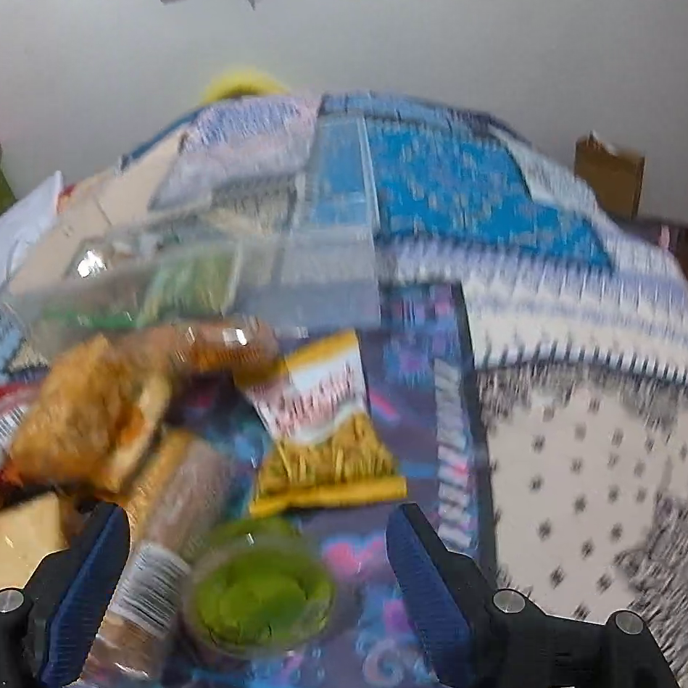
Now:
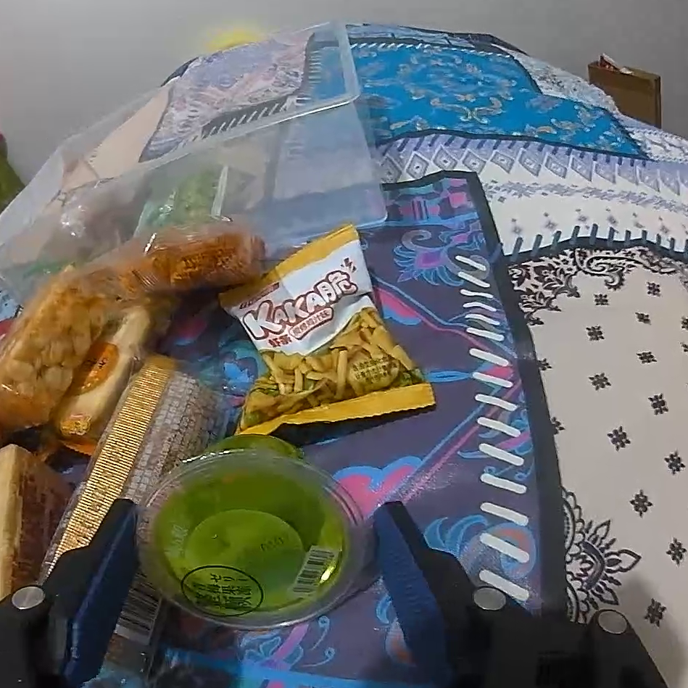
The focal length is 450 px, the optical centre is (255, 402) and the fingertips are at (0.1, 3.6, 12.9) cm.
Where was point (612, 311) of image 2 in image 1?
[555, 424]
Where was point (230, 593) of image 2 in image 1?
[251, 632]
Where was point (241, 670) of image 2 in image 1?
[253, 687]
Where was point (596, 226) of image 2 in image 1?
[556, 343]
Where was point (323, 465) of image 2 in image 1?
[318, 536]
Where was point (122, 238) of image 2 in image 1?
[138, 299]
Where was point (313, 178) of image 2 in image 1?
[316, 268]
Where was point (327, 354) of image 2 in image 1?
[327, 449]
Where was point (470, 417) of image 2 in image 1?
[434, 506]
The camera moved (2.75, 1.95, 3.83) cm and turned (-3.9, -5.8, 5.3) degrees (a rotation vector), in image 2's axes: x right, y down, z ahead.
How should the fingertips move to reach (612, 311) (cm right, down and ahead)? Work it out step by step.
Match in image 1: (555, 424)
Lens distortion: too large to triangulate
Depth by eye ≈ 12.7 cm
Right of the camera ≈ 13.5 cm
Down from the camera ≈ -3.4 cm
From the fingertips = (right, down, depth) − fingertips = (13.5, -3.4, 12.7) − (0.1, 3.6, 12.9) = (13.4, -7.0, -0.2) cm
Would closing now pinch that exact spot? no
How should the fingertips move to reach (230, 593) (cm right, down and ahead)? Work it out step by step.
Match in image 1: (251, 632)
Lens distortion: significant, but it mostly cancels in the depth
Without the rotation = (251, 632) rotated by (3.9, 5.8, -5.3) degrees = (315, 593)
Shift in x = 315 − 230 = 85 px
Pixels from centre = 315 − 255 = 60 px
Depth = (focal length × move right − pixels from centre × move ahead) / shift = (450 × 2.75 − 60 × 3.83) / 85 = (1237.5 − 229.8) / 85 = 1007.7 / 85 = 11.9 cm
Right of the camera ≈ -0.7 cm
Down from the camera ≈ 5.4 cm
From the fingertips = (right, down, depth) − fingertips = (-0.7, 5.4, 11.9) − (0.1, 3.6, 12.9) = (-0.8, 1.8, -1.0) cm
Would closing now pinch that exact spot? maybe
